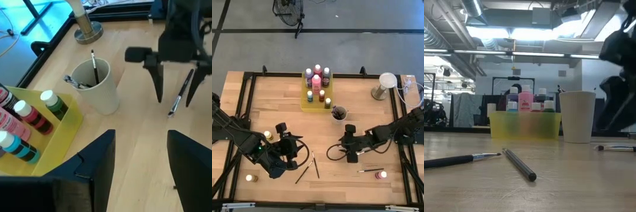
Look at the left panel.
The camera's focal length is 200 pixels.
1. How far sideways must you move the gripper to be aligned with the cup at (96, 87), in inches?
2.3 to the left
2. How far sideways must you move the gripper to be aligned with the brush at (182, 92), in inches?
4.6 to the right
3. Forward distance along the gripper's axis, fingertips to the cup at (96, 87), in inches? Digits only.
9.8
